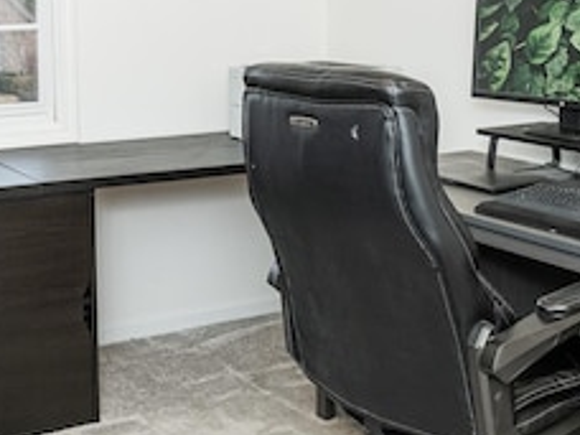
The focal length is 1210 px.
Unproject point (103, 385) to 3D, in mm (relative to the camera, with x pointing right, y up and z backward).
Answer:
(-588, -528, -3756)

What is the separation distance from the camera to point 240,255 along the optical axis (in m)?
4.48

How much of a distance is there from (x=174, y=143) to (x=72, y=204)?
2.55 feet

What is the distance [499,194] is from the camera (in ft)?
10.1

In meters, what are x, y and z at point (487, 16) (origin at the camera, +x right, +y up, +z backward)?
(0.53, 0.55, -3.36)

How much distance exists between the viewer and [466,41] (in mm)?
3876

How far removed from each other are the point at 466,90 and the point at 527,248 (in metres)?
1.31

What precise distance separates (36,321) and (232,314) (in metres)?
1.28

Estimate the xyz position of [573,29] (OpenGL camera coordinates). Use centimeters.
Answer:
(71, 47, -313)

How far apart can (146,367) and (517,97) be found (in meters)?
1.49

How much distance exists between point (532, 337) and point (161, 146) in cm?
199

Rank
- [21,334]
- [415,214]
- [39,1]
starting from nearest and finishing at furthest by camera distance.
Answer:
[415,214], [21,334], [39,1]

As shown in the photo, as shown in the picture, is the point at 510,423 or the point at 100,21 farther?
the point at 100,21

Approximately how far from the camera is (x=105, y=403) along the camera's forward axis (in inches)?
142

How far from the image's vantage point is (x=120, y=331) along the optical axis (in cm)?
422

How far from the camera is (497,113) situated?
12.5 feet

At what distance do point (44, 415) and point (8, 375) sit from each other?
169mm

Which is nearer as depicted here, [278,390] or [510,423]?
[510,423]

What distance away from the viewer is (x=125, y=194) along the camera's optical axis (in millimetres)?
4176

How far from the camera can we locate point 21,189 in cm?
319

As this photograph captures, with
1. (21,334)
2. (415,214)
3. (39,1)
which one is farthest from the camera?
(39,1)

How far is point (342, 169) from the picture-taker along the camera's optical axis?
2.16m

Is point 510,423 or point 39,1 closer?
point 510,423
